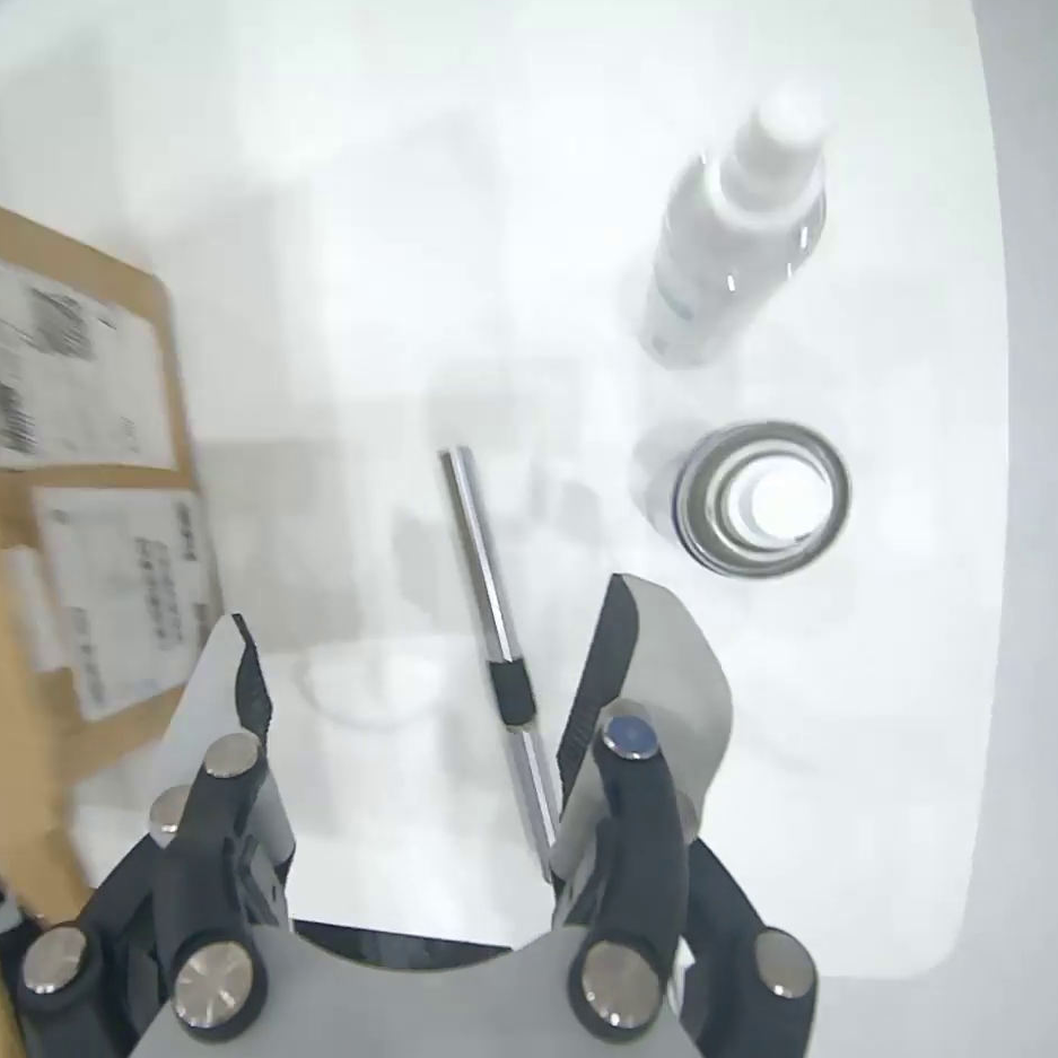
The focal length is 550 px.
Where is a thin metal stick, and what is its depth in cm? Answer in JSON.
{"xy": [486, 603], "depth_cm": 26.2}
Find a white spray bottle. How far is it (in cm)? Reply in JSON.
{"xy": [736, 251], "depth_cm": 12.1}
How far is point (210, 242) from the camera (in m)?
0.28
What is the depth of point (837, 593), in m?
0.23
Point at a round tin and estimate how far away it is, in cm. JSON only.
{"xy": [761, 501], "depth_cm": 13.6}
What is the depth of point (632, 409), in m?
0.23
